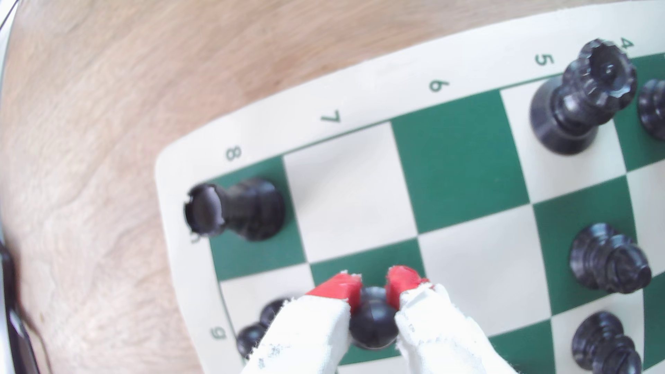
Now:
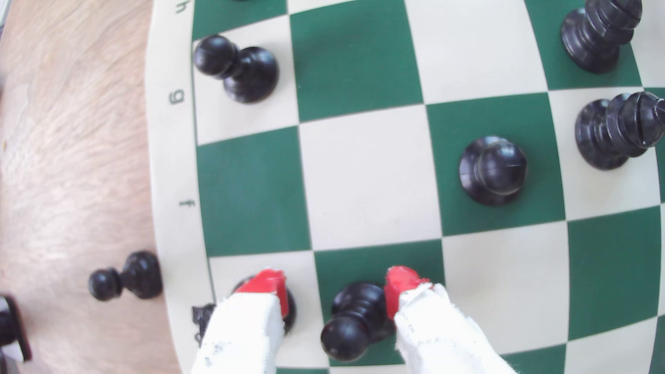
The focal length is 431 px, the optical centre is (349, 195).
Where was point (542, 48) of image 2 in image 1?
[551, 276]
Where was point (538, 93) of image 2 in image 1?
[544, 320]
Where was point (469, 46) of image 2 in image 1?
[483, 289]
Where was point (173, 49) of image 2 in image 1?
[199, 282]
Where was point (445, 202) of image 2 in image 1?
out of view
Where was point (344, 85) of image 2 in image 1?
hidden
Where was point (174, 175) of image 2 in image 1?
out of view
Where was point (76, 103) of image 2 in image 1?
[111, 307]
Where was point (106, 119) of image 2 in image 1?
[149, 333]
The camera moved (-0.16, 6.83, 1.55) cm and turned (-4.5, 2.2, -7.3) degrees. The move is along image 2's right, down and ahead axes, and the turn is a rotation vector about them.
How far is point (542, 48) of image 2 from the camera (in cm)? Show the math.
In image 1: (551, 276)
Lens distortion: too large to triangulate
Estimated depth ≈ 10.9 cm
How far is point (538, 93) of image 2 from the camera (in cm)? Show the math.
In image 1: (544, 320)
Lens distortion: too large to triangulate
Estimated depth ≈ 11.0 cm
